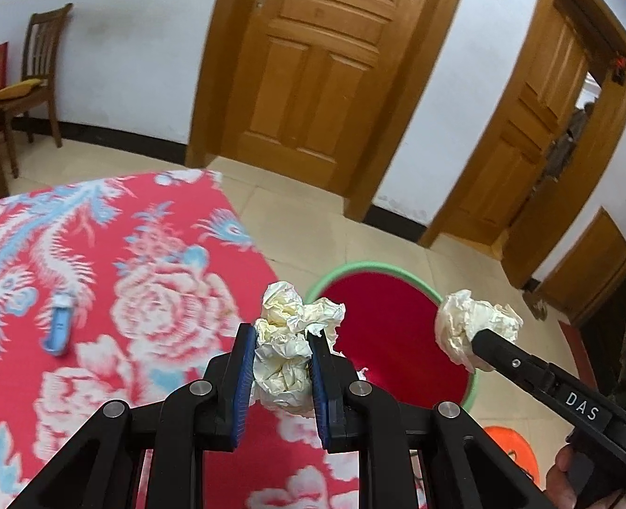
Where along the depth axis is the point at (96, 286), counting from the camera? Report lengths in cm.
Approximately 21.2 cm.
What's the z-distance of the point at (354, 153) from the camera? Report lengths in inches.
About 59.2 in from the camera.
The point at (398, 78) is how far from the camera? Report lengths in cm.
Depth: 117.8 cm.
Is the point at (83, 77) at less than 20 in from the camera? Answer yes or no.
no
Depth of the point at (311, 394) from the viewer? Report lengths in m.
That's 0.104 m.
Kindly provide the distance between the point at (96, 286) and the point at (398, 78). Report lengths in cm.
145.2 cm
